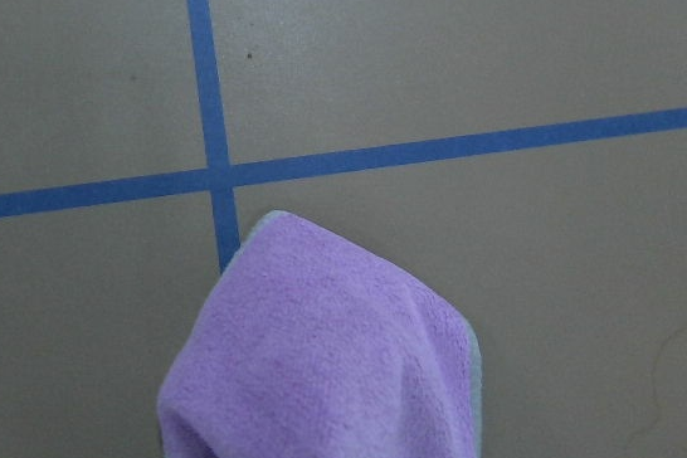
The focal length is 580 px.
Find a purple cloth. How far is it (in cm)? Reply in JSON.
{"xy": [325, 364], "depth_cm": 19.1}
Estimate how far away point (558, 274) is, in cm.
26.0
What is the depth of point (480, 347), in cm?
25.0
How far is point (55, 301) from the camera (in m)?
0.24
